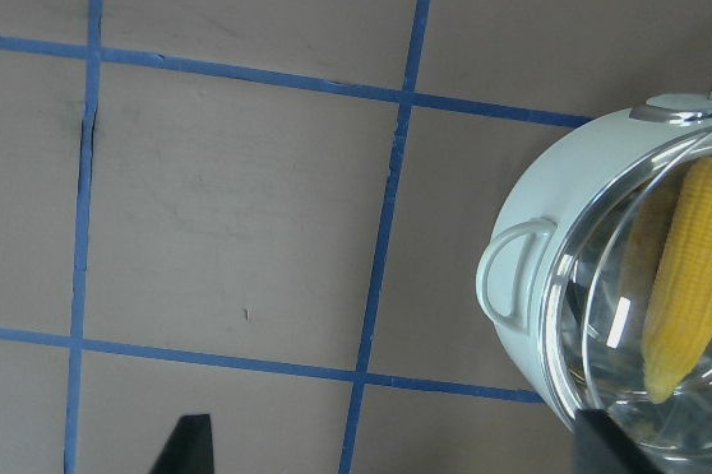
Give the distance from the end effector fingertips to the corn at [704, 249]. I need it in inches. Number only. 12.8
